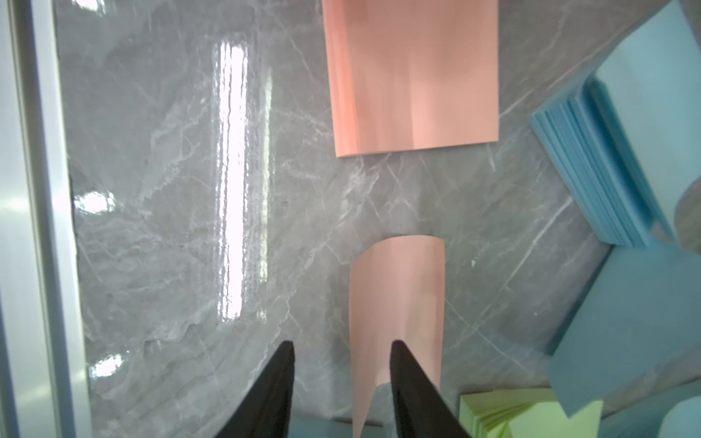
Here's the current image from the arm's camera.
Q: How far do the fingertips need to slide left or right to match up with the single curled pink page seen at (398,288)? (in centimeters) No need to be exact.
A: Estimate: 3 centimeters to the right.
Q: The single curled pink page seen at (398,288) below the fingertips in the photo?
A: No.
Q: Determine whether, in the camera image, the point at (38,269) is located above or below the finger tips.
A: In the camera image, the point at (38,269) is above the finger tips.
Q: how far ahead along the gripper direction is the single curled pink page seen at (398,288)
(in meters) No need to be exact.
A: 0.04 meters or so.
